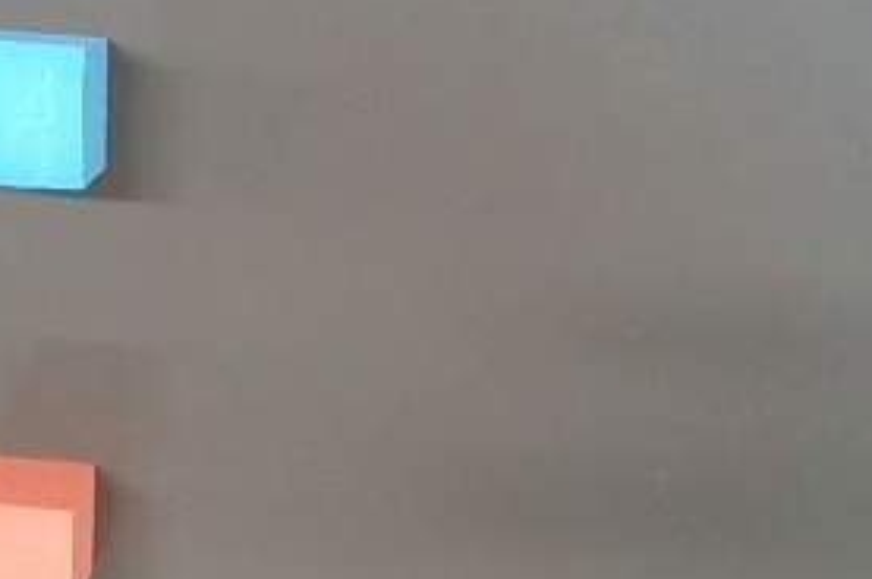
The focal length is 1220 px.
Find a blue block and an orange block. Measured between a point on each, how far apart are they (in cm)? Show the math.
Blue block: at (26, 95), depth ≈ 51.0 cm
Orange block: at (20, 514), depth ≈ 57.4 cm
Offset in the image plane ≈ 18.5 cm
Depth offset = 57.4 − 51.0 = 6.4 cm
Straight-line distance = √(offset in the image plane² + depth offset²) = √(18.5² + 6.4²) = 19.6 cm
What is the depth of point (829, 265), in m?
0.599
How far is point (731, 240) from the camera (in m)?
0.595
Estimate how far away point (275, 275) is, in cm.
59.9
